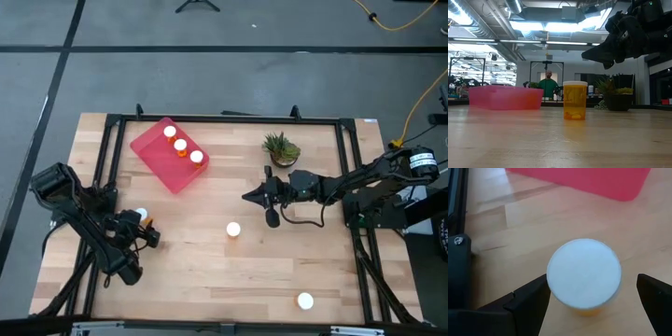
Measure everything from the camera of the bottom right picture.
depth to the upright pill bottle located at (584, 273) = 9 centimetres
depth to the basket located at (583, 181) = 21 centimetres
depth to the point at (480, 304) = 16 centimetres
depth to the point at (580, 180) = 21 centimetres
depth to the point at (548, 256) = 17 centimetres
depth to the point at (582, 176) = 21 centimetres
